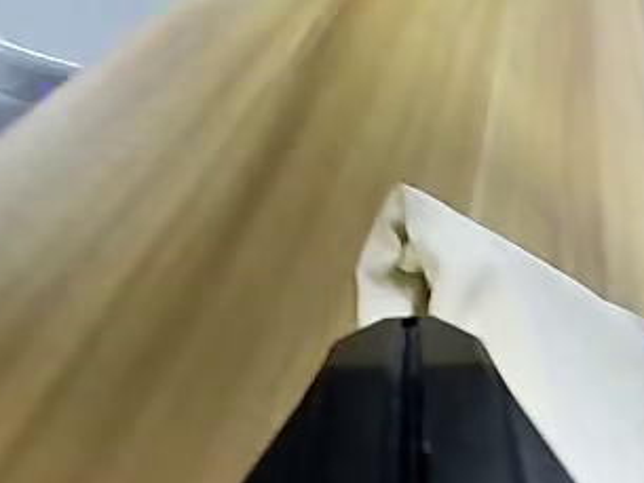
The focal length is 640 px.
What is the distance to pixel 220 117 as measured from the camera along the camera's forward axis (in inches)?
9.18

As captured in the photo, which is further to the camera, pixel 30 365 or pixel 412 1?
pixel 412 1

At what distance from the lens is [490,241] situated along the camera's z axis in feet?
0.86

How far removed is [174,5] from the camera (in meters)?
0.25

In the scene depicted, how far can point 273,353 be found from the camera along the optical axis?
189mm

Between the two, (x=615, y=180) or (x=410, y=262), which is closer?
(x=410, y=262)

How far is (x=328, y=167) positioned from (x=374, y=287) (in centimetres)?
5.5

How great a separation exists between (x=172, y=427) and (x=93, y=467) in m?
0.02

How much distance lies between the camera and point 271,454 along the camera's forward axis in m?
0.07

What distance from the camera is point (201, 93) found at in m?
0.23

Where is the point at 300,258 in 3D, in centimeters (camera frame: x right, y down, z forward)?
(-0.7, 0.6, 21.7)

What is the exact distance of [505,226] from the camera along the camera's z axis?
0.29 meters

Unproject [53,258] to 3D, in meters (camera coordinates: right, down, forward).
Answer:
(-0.068, 0.005, 0.167)

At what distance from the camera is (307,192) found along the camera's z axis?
0.24 metres

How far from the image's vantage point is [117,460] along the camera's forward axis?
0.15 m

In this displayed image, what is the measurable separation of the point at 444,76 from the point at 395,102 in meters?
0.05

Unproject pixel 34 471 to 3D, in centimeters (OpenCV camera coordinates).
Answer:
(-6.1, 4.9, 13.7)

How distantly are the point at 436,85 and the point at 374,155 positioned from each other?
81mm

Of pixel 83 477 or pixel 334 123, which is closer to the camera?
pixel 83 477

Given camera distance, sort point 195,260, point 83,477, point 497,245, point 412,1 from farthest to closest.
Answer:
point 412,1, point 497,245, point 195,260, point 83,477

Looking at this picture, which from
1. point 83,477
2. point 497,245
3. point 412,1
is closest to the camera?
point 83,477

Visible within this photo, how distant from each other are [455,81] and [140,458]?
0.864 ft

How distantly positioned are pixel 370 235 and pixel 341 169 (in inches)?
1.19
